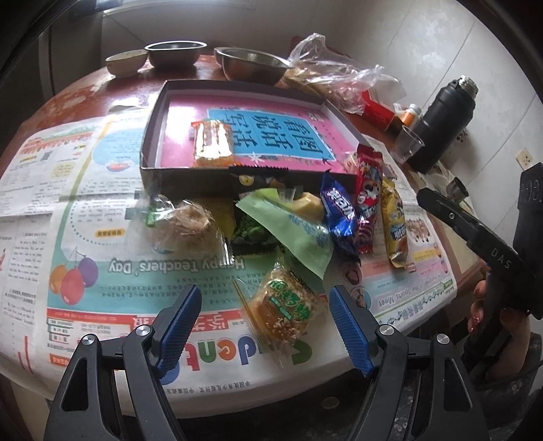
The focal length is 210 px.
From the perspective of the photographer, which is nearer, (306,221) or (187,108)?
(306,221)

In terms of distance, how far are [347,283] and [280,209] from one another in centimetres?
9.8

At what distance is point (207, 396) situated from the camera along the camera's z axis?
0.349ft

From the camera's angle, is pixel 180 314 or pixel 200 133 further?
pixel 200 133

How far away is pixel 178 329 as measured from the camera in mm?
80

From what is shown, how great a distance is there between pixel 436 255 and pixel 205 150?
36.0cm

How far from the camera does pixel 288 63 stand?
37.1 cm

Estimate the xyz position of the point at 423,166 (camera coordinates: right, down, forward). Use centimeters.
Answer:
(38.4, -16.1, 39.1)

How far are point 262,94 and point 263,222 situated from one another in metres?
0.294

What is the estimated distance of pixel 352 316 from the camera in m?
0.086

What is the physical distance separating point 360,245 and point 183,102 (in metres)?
0.314

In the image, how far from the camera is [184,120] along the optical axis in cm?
23.1

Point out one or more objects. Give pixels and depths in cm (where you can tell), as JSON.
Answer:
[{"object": "newspaper", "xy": [85, 217]}, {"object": "shallow tray", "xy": [152, 142], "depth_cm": 18.3}, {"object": "rice cracker packet", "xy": [285, 302], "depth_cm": 12.7}, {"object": "blue biscuit pack", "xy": [337, 210], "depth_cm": 16.5}, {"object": "orange wafer pack", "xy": [212, 144], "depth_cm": 17.8}, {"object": "green pouch", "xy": [292, 231], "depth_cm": 14.8}]

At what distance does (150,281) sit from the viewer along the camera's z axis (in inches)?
5.37

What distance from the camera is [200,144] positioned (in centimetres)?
17.5

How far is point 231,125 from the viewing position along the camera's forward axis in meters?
0.251

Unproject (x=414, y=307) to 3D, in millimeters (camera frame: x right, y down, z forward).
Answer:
(175, 89, 193)

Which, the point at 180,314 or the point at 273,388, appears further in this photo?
the point at 273,388
